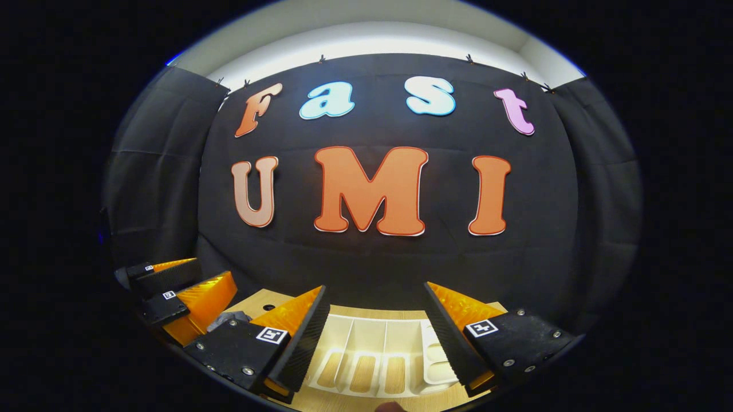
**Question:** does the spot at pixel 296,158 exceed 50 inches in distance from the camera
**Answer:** No

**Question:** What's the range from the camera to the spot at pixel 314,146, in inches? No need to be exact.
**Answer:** 22 inches, roughly.

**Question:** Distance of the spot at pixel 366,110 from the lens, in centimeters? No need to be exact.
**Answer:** Estimated at 53 centimeters.

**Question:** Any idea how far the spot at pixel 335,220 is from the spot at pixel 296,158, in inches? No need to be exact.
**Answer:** Estimated: 11 inches.

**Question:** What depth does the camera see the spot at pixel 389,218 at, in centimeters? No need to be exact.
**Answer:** Its depth is about 54 centimeters.

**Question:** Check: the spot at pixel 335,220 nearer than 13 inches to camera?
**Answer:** No

